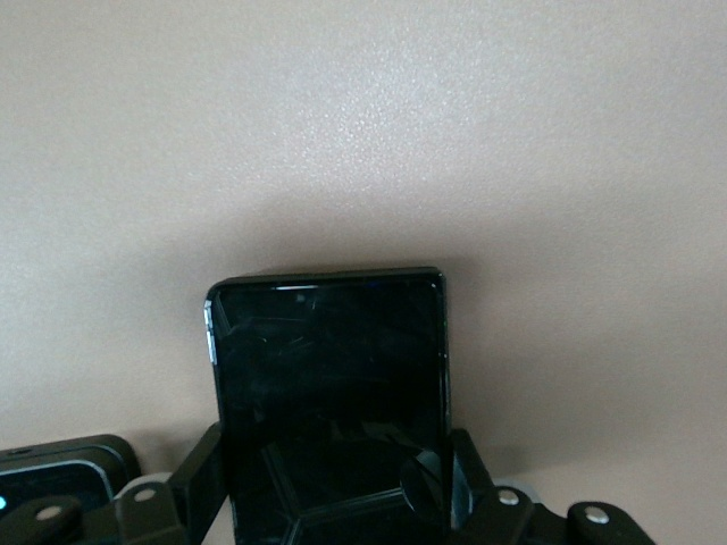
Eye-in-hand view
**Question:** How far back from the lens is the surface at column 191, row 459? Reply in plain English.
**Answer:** I'd say 12.9cm.

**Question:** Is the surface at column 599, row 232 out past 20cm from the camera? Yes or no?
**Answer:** No

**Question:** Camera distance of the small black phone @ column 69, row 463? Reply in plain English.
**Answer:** The camera is 13.6cm from the small black phone @ column 69, row 463.

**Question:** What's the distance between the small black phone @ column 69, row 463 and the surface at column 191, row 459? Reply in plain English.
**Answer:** 4.2cm

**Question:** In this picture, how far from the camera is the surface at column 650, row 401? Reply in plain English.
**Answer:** I'd say 14.3cm.

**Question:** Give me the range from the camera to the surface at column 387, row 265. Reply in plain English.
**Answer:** About 13.7cm from the camera.

